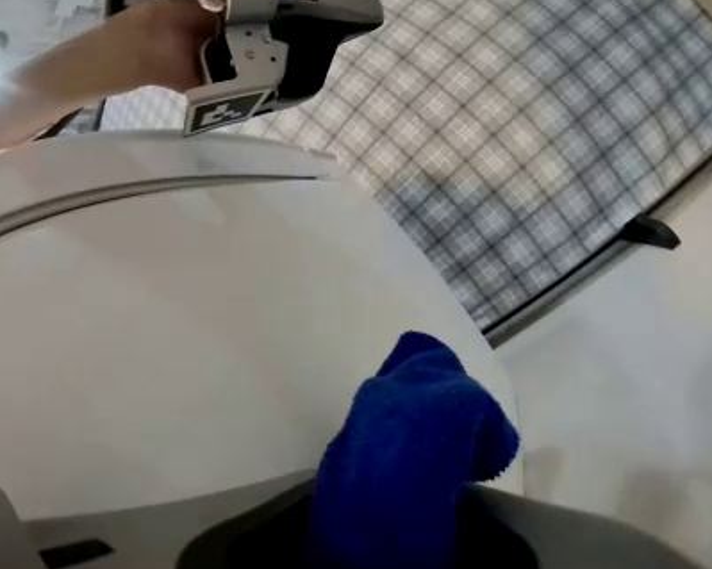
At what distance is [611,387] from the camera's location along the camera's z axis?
0.26 meters

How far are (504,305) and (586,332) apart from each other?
17.6 cm

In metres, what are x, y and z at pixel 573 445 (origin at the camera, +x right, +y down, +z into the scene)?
(0.285, 0.198, 0.249)

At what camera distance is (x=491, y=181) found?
0.48 meters

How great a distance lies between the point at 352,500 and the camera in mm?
57

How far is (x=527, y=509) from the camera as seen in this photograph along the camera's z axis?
4.8 centimetres

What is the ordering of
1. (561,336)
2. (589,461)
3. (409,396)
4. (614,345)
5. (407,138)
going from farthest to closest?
(407,138) > (561,336) > (614,345) > (589,461) > (409,396)

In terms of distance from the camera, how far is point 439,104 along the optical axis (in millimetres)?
480

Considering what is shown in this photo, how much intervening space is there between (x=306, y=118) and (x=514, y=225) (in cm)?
50.2

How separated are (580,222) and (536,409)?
359mm

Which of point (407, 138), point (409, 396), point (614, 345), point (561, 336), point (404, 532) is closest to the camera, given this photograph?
point (404, 532)

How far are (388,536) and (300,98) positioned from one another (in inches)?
10.39

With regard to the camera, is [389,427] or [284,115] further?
[284,115]

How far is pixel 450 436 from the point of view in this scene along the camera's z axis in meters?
0.07

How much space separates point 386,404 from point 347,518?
3.4 cm

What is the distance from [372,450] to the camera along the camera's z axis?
64 mm

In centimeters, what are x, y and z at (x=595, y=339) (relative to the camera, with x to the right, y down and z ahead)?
(38.6, 7.4, 34.0)

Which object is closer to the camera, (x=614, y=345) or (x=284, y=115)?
(x=614, y=345)

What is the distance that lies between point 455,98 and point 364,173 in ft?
0.77

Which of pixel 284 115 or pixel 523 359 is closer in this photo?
pixel 523 359

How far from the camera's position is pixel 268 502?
61 millimetres

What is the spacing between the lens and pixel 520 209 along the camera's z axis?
0.47 m

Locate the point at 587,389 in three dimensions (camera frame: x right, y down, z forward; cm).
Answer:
(33.5, 13.9, 29.2)
